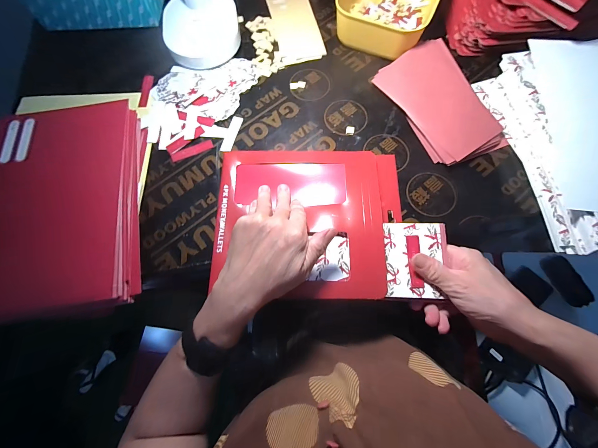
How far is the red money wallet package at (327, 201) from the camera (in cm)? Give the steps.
Opposite edges: (216, 220), (402, 220)
Physical size ≈ 23.5 cm
Size in the image = 402 − 216 = 186 px
Focal length ≈ 270 px
Distance from the camera = focal length × physical size ÷ size in the image = 270 × 23.5 ÷ 186 = 34.1 cm
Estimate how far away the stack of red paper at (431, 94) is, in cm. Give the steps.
Opposite edges: (404, 53), (474, 156)
Physical size ≈ 17.6 cm
Size in the image = √((474 − 404)² + (156 − 53)²) = 125 px
Distance from the camera = focal length × physical size ÷ size in the image = 270 × 17.6 ÷ 125 = 38.0 cm
